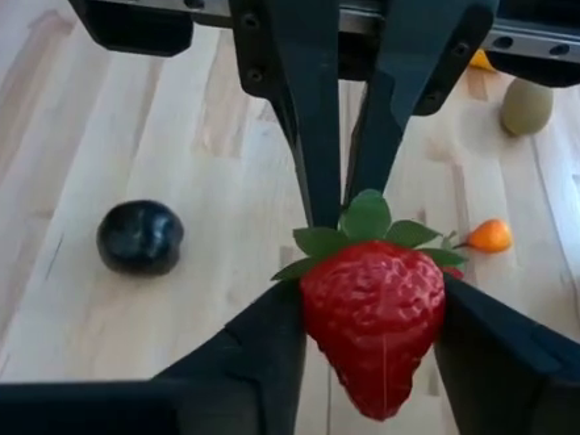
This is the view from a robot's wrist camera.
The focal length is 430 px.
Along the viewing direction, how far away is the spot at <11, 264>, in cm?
The camera is 33.0 centimeters from the spot at <11, 264>.

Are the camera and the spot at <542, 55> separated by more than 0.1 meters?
yep

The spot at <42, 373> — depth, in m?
0.299 meters.

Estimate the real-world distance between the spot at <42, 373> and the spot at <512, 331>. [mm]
316 millimeters or so.

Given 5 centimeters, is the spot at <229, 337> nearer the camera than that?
nope

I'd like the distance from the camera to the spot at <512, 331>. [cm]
Estimated at 6.8 centimeters.

